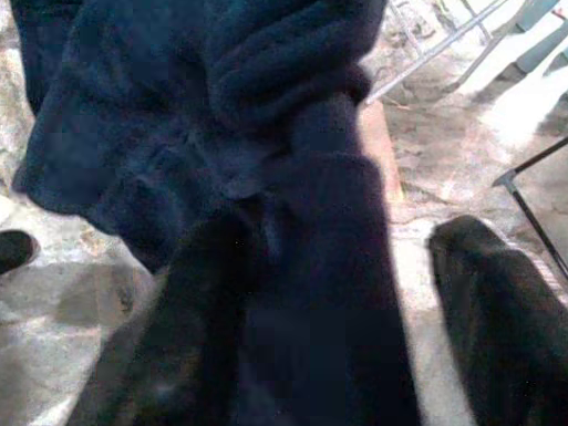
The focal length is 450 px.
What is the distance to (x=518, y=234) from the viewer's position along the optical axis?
115.9 cm

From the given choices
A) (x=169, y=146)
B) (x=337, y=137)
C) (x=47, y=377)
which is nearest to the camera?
(x=337, y=137)

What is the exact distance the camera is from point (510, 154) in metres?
1.28

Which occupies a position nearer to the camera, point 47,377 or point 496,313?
point 496,313

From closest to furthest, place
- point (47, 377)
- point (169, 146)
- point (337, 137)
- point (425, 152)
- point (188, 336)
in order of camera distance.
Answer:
point (188, 336) → point (337, 137) → point (169, 146) → point (47, 377) → point (425, 152)

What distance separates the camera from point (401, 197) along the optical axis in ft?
3.54

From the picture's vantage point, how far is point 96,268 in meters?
0.81

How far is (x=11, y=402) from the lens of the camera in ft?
2.31

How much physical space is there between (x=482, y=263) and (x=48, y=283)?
2.741 feet

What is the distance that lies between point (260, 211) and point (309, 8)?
0.04 m

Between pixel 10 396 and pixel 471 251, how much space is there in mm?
820

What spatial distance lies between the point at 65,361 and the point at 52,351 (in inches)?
1.04

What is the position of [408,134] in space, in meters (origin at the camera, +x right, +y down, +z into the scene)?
(0.328, -0.208, 1.176)

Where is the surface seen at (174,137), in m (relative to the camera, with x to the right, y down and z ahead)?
(-0.028, -0.019, 0.116)

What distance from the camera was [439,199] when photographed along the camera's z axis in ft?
3.66

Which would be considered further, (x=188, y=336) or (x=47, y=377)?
(x=47, y=377)

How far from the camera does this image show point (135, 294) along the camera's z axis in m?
0.81

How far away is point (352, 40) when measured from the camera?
8.1cm

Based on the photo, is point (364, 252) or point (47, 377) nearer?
point (364, 252)

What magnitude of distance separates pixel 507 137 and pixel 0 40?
1292 millimetres

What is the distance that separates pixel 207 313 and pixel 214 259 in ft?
0.04

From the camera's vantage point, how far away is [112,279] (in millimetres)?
811

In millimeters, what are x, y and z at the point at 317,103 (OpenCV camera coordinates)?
(6, -20, 84)
